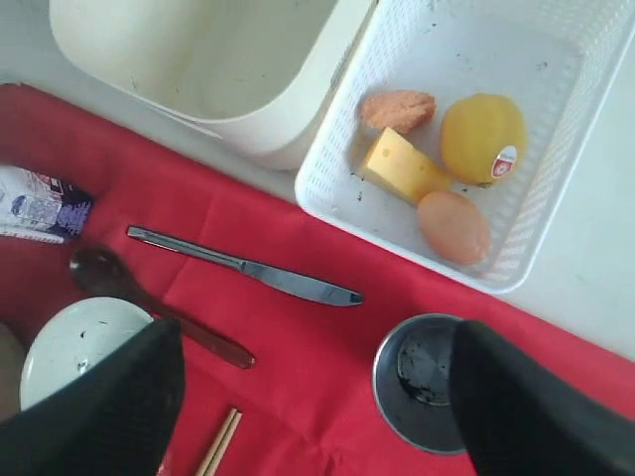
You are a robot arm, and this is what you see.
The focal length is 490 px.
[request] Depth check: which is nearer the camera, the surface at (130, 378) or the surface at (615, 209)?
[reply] The nearer one is the surface at (130, 378).
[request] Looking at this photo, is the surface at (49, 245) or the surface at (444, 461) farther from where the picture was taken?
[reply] The surface at (49, 245), it's more distant.
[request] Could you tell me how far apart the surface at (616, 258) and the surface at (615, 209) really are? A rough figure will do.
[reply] Estimated: 3 centimeters.
